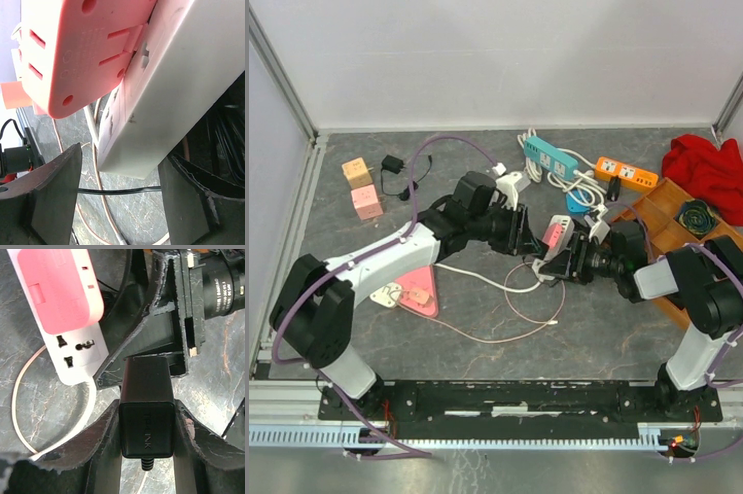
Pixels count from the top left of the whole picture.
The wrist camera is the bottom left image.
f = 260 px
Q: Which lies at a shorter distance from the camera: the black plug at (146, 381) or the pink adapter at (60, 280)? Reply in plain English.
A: It looks like the black plug is nearer.
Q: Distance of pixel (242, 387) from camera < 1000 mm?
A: yes
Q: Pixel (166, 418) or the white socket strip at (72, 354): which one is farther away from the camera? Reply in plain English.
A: The white socket strip at (72, 354).
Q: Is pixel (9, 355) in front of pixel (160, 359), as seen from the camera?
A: no
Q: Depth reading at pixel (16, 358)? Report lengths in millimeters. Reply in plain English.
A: Roughly 246 mm from the viewpoint.
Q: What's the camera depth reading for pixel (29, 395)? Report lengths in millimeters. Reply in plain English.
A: Pixel (29, 395) sits about 253 mm away.
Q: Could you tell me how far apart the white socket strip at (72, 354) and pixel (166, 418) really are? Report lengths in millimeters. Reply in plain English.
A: About 132 mm.
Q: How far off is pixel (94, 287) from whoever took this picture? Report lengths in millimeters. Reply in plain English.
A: 189 mm, roughly.
